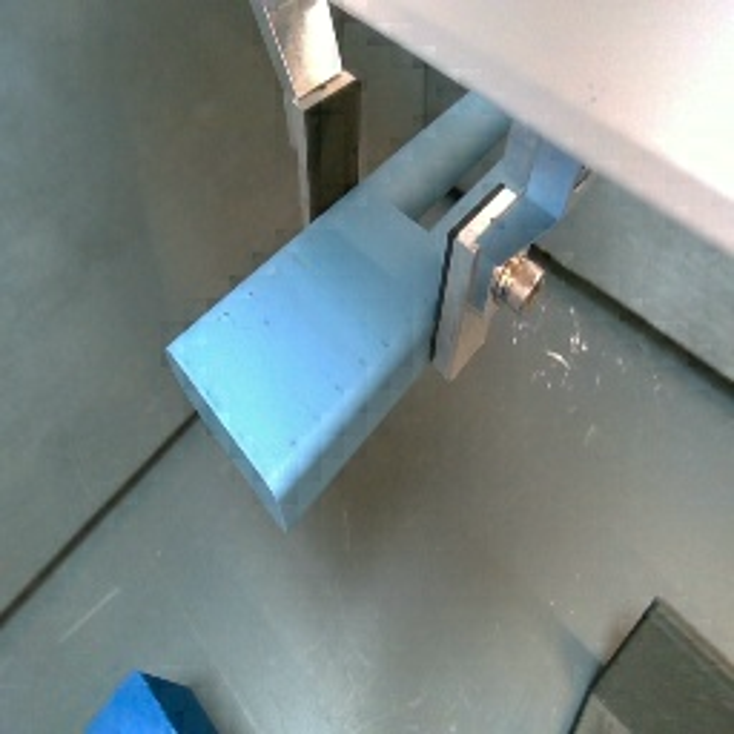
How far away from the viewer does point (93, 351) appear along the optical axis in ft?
0.711

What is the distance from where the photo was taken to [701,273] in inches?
9.40

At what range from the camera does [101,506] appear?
0.223 m

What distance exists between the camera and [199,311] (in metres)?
0.242

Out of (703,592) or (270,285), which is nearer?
(270,285)

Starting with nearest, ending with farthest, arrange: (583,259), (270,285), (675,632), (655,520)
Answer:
(270,285)
(675,632)
(655,520)
(583,259)

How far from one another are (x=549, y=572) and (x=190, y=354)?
0.176m

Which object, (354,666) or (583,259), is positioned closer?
(354,666)

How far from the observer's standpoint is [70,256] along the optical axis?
0.689ft

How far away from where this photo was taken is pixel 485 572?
21.0cm

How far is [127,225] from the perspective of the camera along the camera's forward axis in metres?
0.222

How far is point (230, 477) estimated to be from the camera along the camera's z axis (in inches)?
9.27

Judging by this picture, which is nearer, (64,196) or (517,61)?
(517,61)

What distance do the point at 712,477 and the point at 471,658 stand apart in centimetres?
14.3

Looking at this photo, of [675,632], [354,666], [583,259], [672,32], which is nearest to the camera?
[672,32]

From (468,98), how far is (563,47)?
14.3 cm

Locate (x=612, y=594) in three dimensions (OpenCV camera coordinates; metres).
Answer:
(0.116, 0.077, 0.204)

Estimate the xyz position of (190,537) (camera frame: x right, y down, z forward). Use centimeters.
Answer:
(-8.4, 6.3, 22.3)

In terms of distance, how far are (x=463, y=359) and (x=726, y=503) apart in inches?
6.96

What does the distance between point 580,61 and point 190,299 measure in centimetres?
21.5

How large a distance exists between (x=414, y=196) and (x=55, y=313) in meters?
0.170

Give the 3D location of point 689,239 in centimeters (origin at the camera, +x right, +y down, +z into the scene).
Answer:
(17.9, -5.3, 24.1)

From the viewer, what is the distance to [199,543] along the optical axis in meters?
0.222
